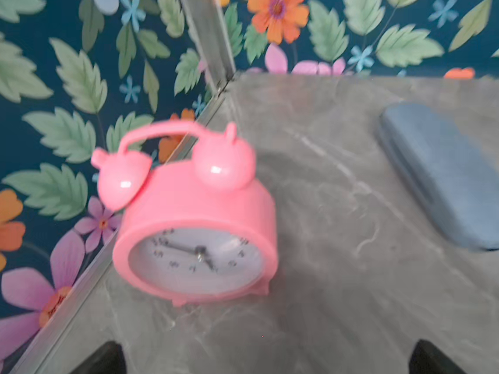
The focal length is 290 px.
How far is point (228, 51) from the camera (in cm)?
47.3
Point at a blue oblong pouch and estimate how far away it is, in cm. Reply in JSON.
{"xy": [471, 204], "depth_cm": 21.4}
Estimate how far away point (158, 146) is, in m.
0.367
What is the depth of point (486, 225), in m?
0.205
